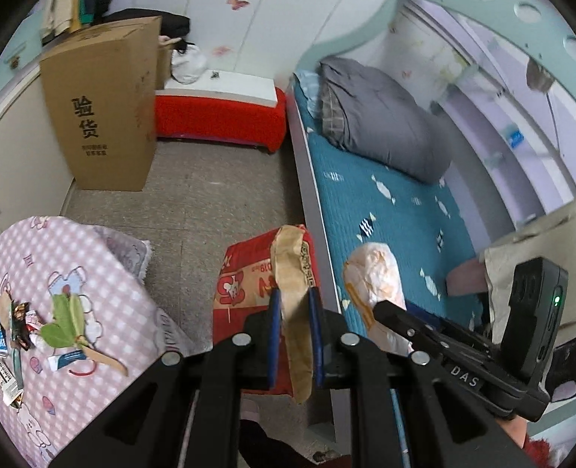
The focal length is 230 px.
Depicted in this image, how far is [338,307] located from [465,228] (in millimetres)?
1242

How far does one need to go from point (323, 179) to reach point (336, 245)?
11.67 inches

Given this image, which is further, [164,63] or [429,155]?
[429,155]

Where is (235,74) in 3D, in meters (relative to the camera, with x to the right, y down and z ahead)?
(-0.332, -0.996, 1.165)

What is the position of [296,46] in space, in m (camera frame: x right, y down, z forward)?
(0.046, -1.157, 1.070)

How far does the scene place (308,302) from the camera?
113 millimetres

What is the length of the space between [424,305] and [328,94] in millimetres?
1077

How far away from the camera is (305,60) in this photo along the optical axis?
3.785ft

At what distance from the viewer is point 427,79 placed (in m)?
1.223

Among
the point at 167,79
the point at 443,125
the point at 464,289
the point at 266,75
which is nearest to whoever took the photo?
the point at 464,289

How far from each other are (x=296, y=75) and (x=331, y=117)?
0.564 meters

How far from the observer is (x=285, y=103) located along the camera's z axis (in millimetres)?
1284

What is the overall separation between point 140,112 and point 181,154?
0.502 metres

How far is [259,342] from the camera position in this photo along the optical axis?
0.079m

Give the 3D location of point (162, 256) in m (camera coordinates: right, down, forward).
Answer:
(-0.584, 0.103, 0.957)

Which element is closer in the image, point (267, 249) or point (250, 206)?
point (267, 249)

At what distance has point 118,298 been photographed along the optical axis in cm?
24.9

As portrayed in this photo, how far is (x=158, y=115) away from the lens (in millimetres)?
1001

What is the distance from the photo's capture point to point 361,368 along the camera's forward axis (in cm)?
6.1

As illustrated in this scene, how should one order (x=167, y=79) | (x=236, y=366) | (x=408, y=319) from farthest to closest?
(x=167, y=79)
(x=408, y=319)
(x=236, y=366)

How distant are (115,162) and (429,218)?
64.88 inches

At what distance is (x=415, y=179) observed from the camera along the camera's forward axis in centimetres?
124.1

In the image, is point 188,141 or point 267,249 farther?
point 188,141
